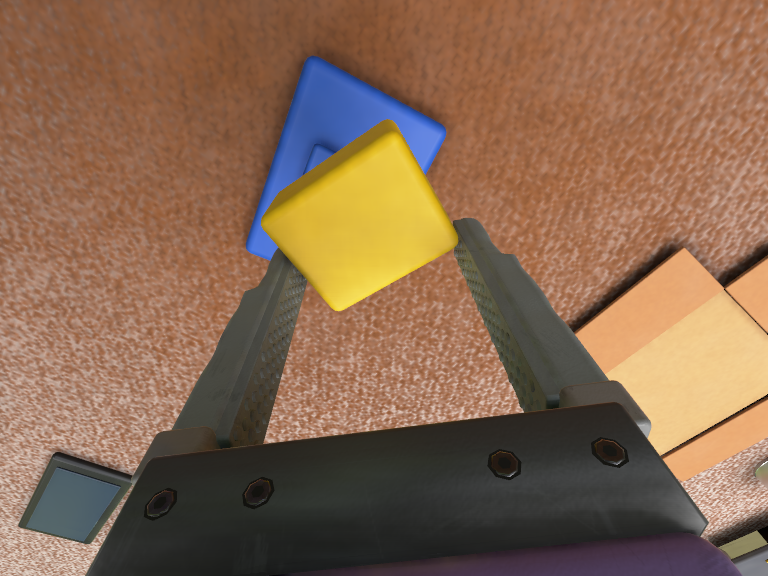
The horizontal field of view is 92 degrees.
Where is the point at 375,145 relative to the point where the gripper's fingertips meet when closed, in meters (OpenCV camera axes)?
(0.000, -0.029, -0.045)

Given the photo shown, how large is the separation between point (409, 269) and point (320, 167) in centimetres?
5.3

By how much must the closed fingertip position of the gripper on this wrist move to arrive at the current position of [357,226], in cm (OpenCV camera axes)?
(-0.7, -0.4, -3.1)

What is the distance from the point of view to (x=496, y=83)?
8.59 inches

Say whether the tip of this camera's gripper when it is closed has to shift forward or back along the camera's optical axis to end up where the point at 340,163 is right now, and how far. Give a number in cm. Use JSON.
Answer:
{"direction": "back", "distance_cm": 4.0}

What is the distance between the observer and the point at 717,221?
0.27m

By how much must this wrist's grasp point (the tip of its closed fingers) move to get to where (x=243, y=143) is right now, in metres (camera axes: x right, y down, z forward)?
(-0.084, -0.071, 0.063)

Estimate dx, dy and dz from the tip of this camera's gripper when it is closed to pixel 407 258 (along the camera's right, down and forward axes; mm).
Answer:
(11, 7, -24)

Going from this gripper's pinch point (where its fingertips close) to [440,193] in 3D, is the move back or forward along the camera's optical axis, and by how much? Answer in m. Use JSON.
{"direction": "forward", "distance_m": 0.084}

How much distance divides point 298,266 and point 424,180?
57 millimetres

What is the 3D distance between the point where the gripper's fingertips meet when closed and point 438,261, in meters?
0.12

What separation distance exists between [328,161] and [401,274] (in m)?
0.05

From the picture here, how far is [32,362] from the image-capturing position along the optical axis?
313 millimetres

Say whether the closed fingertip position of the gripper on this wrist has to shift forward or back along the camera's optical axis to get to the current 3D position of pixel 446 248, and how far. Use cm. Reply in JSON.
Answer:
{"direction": "back", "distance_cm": 2.5}

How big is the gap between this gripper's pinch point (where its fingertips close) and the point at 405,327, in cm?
15.2

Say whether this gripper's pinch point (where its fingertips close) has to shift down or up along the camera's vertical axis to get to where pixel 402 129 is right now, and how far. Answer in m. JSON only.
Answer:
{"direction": "up", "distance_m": 0.075}

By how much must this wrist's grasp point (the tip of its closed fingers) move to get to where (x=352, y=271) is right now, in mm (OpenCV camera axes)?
(-10, 12, -22)

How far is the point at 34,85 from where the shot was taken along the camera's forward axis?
0.21 metres

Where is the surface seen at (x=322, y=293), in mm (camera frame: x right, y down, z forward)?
(-25, 2, 151)

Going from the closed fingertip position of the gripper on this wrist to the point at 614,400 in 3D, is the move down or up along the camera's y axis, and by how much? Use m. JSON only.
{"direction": "down", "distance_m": 0.039}
